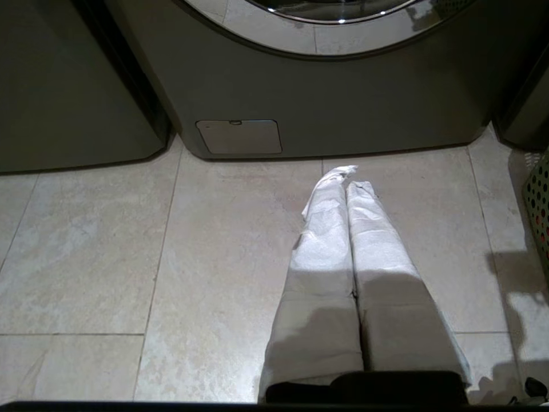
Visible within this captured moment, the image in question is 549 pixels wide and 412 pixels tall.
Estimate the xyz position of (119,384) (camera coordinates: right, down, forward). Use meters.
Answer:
(-0.273, 0.317, 0.682)

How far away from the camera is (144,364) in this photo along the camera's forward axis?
27.25 inches

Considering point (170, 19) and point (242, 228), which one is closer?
point (170, 19)

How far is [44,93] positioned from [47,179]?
28.0cm

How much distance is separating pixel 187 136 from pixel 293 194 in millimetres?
254

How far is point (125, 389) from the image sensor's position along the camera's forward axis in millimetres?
676

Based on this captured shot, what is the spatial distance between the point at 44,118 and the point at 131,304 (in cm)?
39.5

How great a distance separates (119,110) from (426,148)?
0.656 meters

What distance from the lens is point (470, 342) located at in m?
0.631

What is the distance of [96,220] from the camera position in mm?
848

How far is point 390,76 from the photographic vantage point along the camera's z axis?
2.037 feet

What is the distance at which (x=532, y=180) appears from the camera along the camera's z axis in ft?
2.264

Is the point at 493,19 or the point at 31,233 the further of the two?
the point at 31,233

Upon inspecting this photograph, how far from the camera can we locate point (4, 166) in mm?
899

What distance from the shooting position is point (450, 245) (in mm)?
719

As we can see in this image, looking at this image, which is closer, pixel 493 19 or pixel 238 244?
pixel 493 19

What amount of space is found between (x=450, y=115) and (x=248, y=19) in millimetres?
440

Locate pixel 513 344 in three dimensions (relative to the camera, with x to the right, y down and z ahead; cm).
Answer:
(42.7, 24.7, 61.7)

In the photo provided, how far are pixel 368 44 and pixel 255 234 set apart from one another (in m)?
0.422

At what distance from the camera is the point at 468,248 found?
27.95 inches

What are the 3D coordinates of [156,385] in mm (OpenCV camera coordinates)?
(-206, 318, 671)
